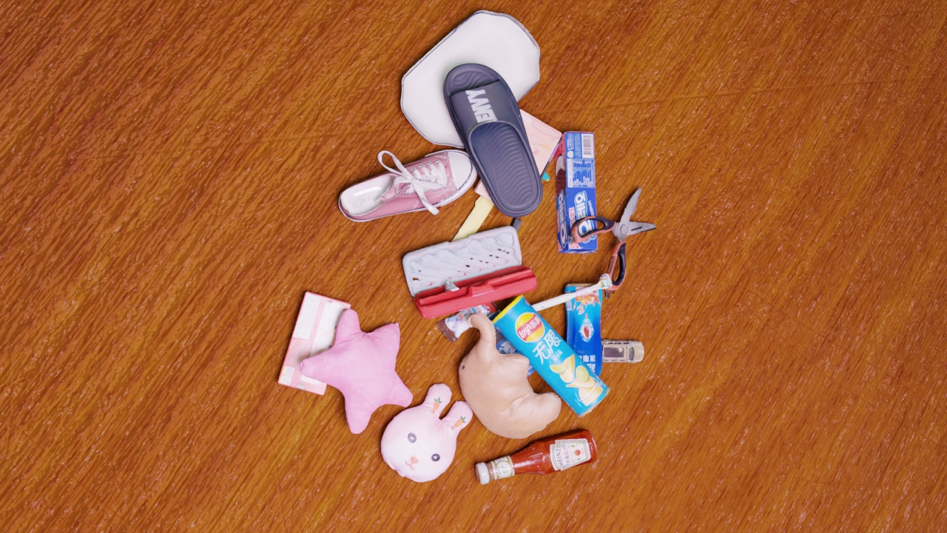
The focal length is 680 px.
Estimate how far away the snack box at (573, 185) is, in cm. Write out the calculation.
Opposite edges: (574, 131), (577, 253)
True size across the line of sight ≈ 21.0 cm
Apparent size = √((577 - 574)² + (253 - 131)²) = 122 px
Depth = focal length · true size / apparent size = 680 · 21.0 / 122 = 117.0 cm
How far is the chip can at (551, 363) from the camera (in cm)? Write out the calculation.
Opposite edges: (505, 307), (596, 405)
True size across the line of sight ≈ 21.9 cm
Apparent size = √((596 - 505)² + (405 - 307)²) = 134 px
Depth = focal length · true size / apparent size = 680 · 21.9 / 134 = 111.1 cm
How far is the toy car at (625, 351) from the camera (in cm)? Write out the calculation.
Opposite edges: (602, 351), (644, 352)
True size across the line of sight ≈ 7.4 cm
Apparent size = √((644 - 602)² + (352 - 351)²) = 42 px
Depth = focal length · true size / apparent size = 680 · 7.4 / 42 = 119.8 cm
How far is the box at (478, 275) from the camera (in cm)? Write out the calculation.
Opposite edges: (408, 288), (521, 256)
True size across the line of sight ≈ 19.2 cm
Apparent size = √((521 - 408)² + (288 - 256)²) = 117 px
Depth = focal length · true size / apparent size = 680 · 19.2 / 117 = 111.6 cm
